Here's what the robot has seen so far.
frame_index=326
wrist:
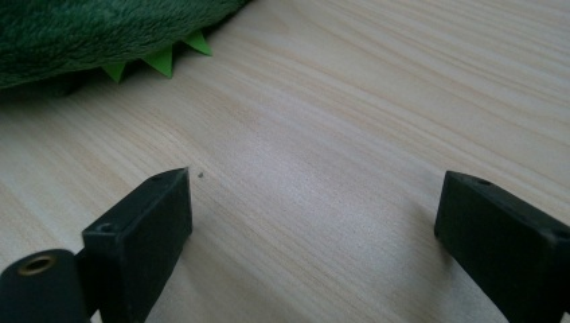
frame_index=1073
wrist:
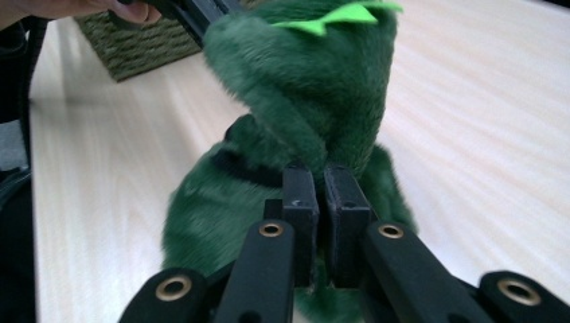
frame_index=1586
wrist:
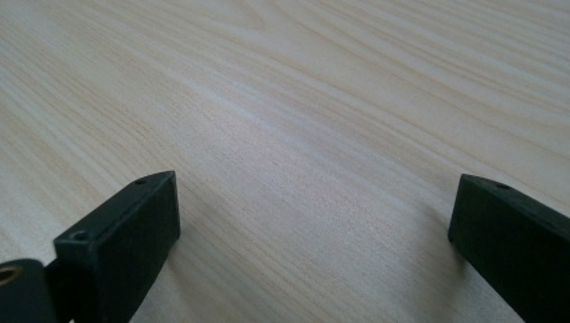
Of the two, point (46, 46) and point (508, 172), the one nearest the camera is point (508, 172).
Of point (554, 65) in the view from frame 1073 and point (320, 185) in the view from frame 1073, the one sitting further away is point (554, 65) in the view from frame 1073.
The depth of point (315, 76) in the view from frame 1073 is 9 centimeters.
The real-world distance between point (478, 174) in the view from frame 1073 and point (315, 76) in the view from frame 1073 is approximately 19 centimeters.
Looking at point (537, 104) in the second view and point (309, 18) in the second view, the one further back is point (537, 104) in the second view.
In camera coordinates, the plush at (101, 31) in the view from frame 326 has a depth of 10 centimeters.
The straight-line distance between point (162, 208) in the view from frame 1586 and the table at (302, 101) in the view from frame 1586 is 7 centimeters.
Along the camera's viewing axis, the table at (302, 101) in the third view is 12 centimeters out.
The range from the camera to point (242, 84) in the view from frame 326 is 13 centimeters.
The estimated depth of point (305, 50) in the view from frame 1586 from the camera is 14 centimeters.
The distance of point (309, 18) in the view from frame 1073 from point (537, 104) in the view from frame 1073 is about 28 centimeters.
